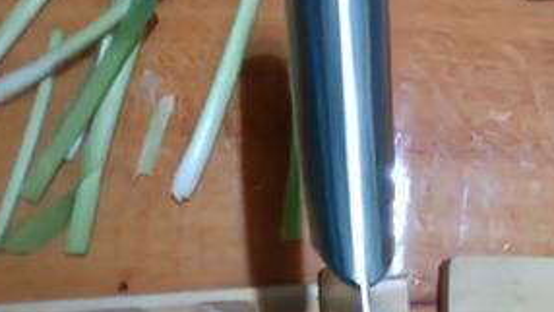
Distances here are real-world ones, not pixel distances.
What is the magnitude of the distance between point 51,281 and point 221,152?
3.60 inches

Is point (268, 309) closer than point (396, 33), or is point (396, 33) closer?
point (268, 309)

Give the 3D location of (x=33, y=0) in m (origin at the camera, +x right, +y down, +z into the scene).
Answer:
(-0.106, -0.068, 0.381)

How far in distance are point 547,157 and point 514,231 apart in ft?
0.11

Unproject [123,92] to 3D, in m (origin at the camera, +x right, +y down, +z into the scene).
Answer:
(-0.066, -0.027, 0.374)

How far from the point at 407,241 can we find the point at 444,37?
87 millimetres

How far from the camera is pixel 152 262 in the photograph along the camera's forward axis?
0.36 metres

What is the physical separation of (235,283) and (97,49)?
0.12 m

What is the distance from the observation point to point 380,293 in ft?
1.12

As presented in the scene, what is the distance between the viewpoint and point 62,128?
0.37 metres

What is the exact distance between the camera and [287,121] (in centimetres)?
37.4

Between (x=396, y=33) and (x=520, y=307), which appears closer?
(x=520, y=307)

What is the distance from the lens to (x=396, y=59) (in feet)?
1.24

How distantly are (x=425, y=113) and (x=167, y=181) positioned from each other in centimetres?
11.1

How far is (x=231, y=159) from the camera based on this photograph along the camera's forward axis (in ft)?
1.22

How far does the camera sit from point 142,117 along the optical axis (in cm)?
37.6

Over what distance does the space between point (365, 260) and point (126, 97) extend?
0.710 ft

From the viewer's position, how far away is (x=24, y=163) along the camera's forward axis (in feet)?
1.22

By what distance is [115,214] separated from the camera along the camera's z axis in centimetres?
36.9

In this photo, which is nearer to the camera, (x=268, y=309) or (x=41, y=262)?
(x=268, y=309)

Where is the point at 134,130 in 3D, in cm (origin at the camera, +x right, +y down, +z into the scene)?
(-6.1, -1.1, 37.5)
